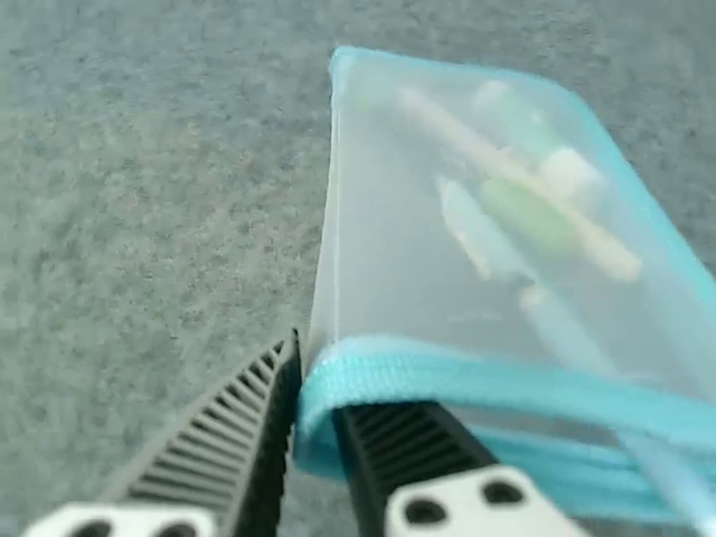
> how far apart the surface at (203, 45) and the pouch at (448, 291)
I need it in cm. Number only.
19.6
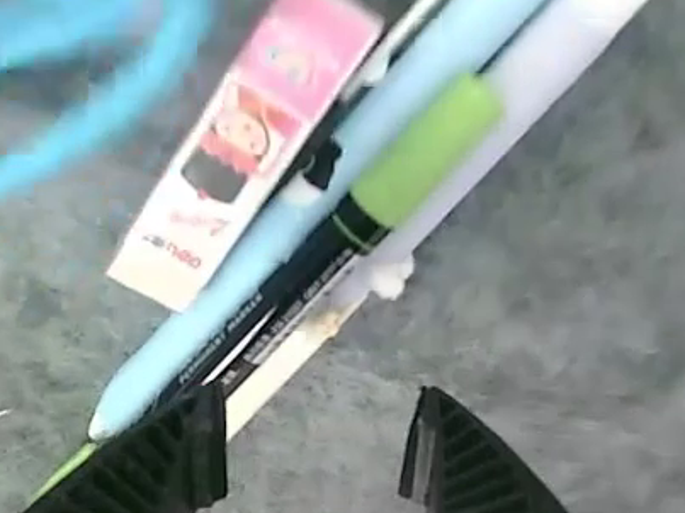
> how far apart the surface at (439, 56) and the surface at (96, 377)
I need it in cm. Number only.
9.2
